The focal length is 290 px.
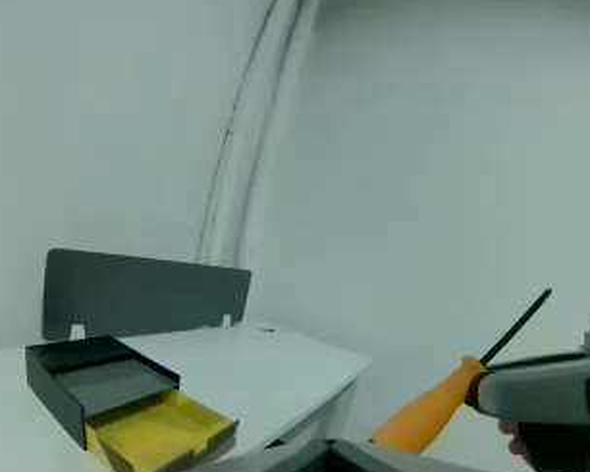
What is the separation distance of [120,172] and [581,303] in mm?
1686

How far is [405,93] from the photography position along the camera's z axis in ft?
4.201

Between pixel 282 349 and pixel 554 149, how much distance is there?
4.503ft

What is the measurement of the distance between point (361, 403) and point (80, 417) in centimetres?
109.8

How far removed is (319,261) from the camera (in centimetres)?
131.4

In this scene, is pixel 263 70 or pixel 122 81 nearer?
pixel 122 81

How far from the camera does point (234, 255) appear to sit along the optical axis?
132.5cm

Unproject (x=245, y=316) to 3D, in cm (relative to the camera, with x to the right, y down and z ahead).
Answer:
(-25.6, 40.5, 143.7)

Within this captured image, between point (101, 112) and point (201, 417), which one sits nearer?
point (201, 417)

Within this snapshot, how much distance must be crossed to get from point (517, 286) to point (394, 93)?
1.018 meters

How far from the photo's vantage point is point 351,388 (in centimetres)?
112.1

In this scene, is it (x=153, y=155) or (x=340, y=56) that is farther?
(x=340, y=56)

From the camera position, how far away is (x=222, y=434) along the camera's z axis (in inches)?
15.32

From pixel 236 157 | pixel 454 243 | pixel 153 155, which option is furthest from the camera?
pixel 236 157

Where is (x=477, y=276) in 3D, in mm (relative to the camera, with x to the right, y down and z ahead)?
(710, 136, 1001)

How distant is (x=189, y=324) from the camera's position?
1005 millimetres

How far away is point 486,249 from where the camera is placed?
39.55 inches

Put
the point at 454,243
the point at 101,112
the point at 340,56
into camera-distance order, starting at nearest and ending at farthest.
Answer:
the point at 101,112 < the point at 454,243 < the point at 340,56

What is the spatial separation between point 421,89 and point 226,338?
136.8cm

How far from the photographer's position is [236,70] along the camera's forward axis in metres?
1.221

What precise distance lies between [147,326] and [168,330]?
0.090 meters

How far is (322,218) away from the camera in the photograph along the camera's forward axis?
1343mm

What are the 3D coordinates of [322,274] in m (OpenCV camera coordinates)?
(0.124, 0.171, 1.295)
